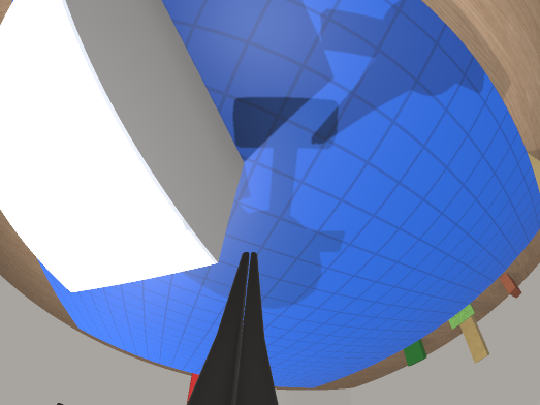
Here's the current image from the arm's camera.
What depth would a depth sensor at the camera report for the box at 101,132 (centimetres)? Use a full sentence.
Answer:
Along the camera's viewing axis, the box at 101,132 is 5 centimeters out.
Find the distance between the spot at pixel 423,94 and the camera. I need it in centimetres. Use a full sentence.
Answer:
The spot at pixel 423,94 sits 12 centimeters from the camera.
How far into the scene is the spot at pixel 353,131, counting from the camera (centimetres)? Use a full sentence.
Answer:
From where the picture was taken, the spot at pixel 353,131 is about 14 centimeters away.
the depth at the spot at pixel 479,137 (centimetres)? Use a full sentence.
Answer:
Seen from the camera, the spot at pixel 479,137 lies at a depth of 13 centimeters.
Compare the spot at pixel 285,190 with the spot at pixel 285,14: which one is closer to the camera? Use a full sentence.
Answer:
Of the spot at pixel 285,190 and the spot at pixel 285,14, the camera is closer to the spot at pixel 285,14.
In terms of distance to the camera, which is greater: the spot at pixel 188,296 or the spot at pixel 263,0? Use a full sentence.
Answer:
Between the spot at pixel 188,296 and the spot at pixel 263,0, the greater distance from the camera belongs to the spot at pixel 188,296.
How far is the spot at pixel 423,94 from the box at 101,132 (centimetres)? Use a full sentence.
Answer:
The direct distance between the spot at pixel 423,94 and the box at 101,132 works out to 18 centimeters.
I'd like to know the distance between the spot at pixel 285,190 and the spot at pixel 263,0. I need it in centimetres. Use a full sentence.
Answer:
The 3D distance between the spot at pixel 285,190 and the spot at pixel 263,0 comes to 13 centimeters.
